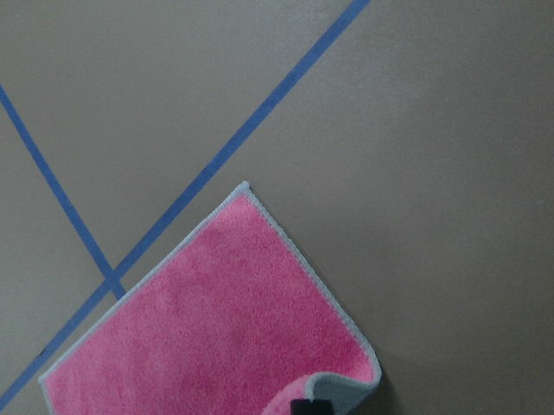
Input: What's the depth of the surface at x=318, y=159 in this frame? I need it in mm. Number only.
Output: 262
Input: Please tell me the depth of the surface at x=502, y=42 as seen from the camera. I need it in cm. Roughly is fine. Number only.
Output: 23
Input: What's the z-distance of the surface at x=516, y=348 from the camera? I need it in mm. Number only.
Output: 203
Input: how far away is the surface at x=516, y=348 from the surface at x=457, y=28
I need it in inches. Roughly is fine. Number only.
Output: 7
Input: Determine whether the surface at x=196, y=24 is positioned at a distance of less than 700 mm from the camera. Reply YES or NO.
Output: YES
